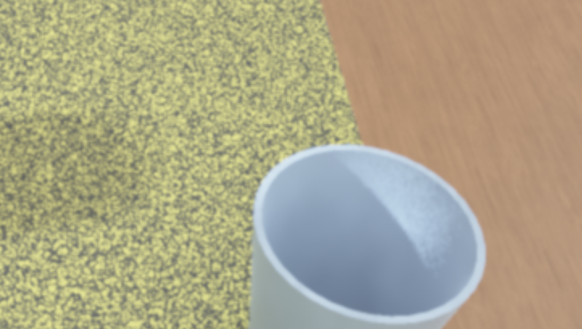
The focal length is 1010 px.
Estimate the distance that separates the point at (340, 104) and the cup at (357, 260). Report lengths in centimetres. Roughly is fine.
15 cm.

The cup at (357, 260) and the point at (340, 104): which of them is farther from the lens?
The point at (340, 104).

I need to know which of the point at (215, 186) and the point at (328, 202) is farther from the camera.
The point at (215, 186).

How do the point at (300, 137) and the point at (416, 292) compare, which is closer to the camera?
The point at (416, 292).

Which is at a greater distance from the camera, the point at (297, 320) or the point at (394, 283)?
The point at (394, 283).

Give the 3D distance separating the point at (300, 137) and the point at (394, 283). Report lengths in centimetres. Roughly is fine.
13 cm.

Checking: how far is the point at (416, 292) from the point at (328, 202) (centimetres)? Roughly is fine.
5 cm.

